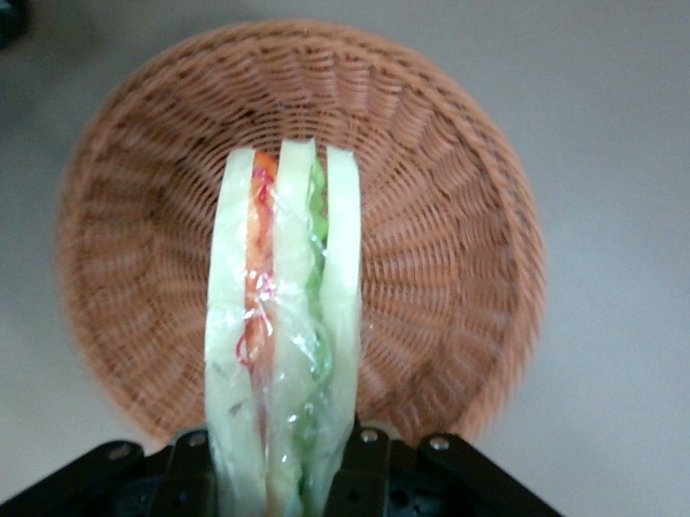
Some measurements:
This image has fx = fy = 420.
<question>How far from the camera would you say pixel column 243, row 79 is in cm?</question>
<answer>approximately 23.7 cm</answer>
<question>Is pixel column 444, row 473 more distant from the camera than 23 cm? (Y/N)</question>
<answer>N</answer>
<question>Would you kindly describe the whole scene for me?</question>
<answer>A black gripper is at the bottom of the view, with a sandwich in clear wrapping between its jaws. Behind the sandwich is a round, brown woven basket on a plain, pale grey surface. A small part of a dark object is also visible in the top left corner.</answer>
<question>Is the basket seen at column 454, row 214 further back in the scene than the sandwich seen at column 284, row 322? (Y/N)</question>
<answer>Y</answer>
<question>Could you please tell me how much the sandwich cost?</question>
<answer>I'm sorry, but the sandwich's price can't be told from this photo.</answer>
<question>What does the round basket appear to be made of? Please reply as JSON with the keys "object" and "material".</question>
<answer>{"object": "round basket", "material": "woven wicker or a wicker-like material"}</answer>
